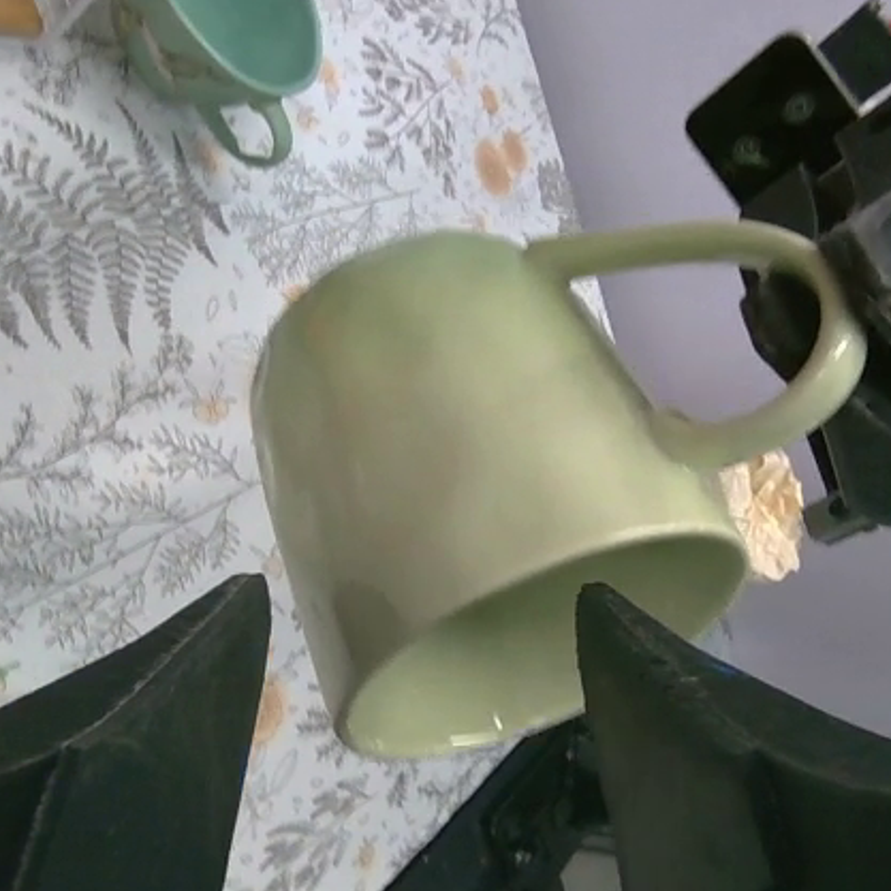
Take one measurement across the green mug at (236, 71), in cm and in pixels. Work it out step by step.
Real span ≈ 7.6 cm
Edges: (135, 71), (317, 71)
Span in the image = 317 − 135 = 182 px
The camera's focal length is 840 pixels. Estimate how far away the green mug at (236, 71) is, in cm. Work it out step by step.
Distance = focal length × real span ÷ span in the image = 840 × 7.6 ÷ 182 = 35.1 cm
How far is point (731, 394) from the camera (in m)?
0.684
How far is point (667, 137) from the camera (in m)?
0.647
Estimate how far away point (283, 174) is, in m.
0.425
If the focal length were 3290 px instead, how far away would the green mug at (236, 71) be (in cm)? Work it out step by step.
Distance = focal length × real span ÷ span in the image = 3290 × 7.6 ÷ 182 = 137.4 cm
